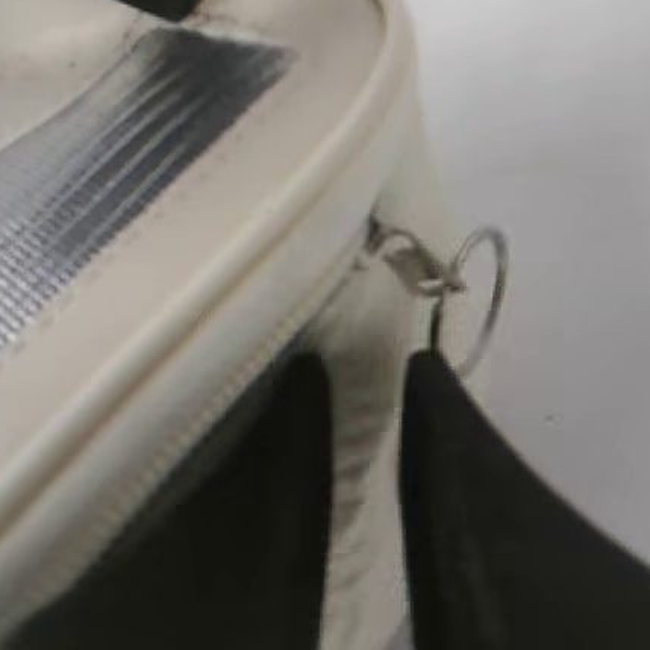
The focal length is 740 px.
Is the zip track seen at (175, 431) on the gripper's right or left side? left
